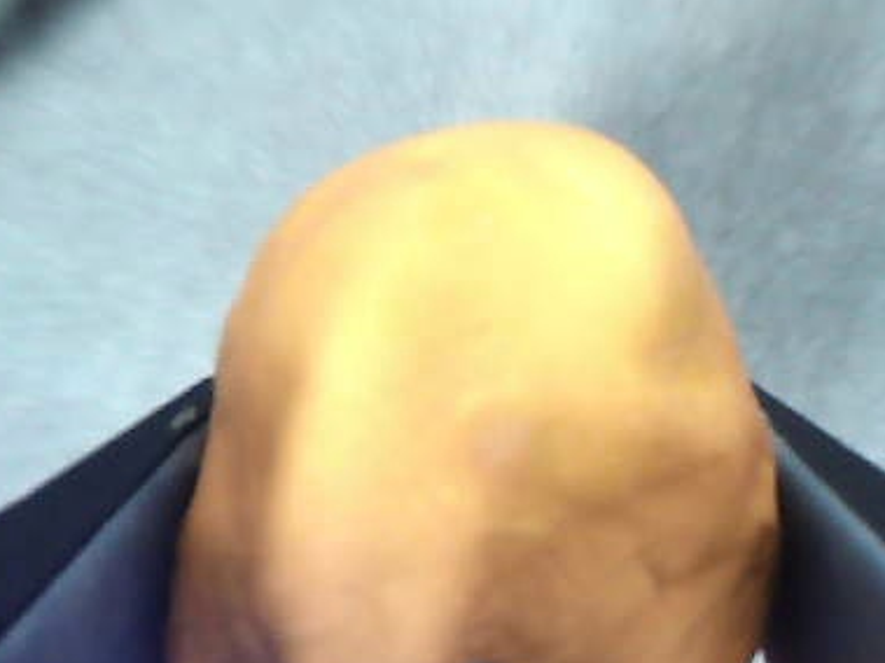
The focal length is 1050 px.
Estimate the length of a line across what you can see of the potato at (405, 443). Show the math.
Physical size ~ 5.5 cm
Opposite edges: (206, 443), (771, 443)
Size in pixels = 771 - 206 = 565 px
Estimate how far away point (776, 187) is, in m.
0.23
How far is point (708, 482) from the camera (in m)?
0.09
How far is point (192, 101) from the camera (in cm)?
23.7
